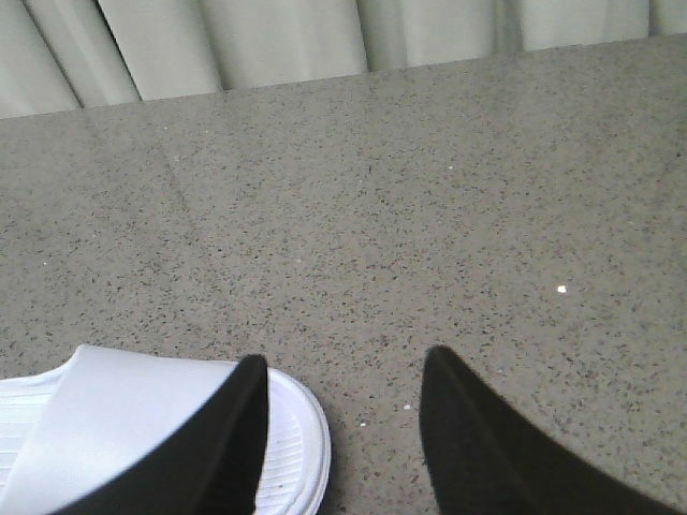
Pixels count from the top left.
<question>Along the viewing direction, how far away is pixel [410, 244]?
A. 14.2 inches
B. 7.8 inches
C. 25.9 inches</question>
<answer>A</answer>
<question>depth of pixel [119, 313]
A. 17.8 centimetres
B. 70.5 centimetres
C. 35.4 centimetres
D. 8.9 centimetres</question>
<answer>C</answer>
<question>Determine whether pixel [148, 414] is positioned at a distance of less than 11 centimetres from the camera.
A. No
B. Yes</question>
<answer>A</answer>
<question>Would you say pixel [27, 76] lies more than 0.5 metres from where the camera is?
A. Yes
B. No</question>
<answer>A</answer>
